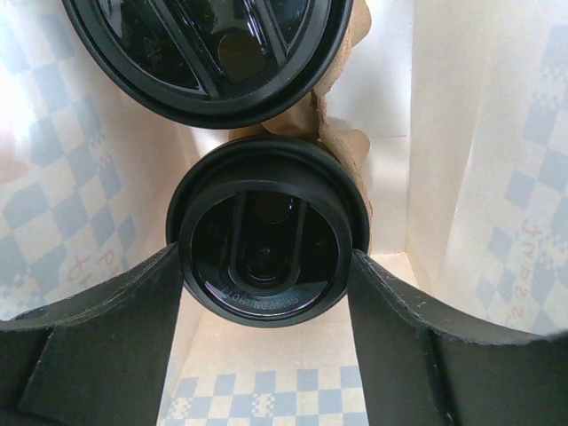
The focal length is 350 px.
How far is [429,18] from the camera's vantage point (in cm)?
18.9

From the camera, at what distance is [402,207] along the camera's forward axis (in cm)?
24.7

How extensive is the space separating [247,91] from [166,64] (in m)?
0.031

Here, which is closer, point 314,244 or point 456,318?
point 456,318

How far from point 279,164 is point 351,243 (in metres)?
0.047

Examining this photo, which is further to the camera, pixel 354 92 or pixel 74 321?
pixel 354 92

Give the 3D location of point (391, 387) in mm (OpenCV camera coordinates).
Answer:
(29, 46, 93)

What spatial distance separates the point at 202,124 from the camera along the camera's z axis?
137 millimetres

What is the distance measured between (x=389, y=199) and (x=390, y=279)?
0.148 meters

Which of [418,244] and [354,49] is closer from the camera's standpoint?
[354,49]

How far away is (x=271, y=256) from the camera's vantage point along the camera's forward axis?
6.11 inches

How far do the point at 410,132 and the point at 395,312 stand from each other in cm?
16.2

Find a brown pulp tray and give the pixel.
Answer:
[342,146]

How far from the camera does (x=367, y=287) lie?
118 mm

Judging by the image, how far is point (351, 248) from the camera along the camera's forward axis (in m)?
0.141

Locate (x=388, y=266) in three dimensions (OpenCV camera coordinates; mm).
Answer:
(80, 39, 264)

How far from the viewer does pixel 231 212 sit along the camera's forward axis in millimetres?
149

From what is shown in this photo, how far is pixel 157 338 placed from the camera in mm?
114
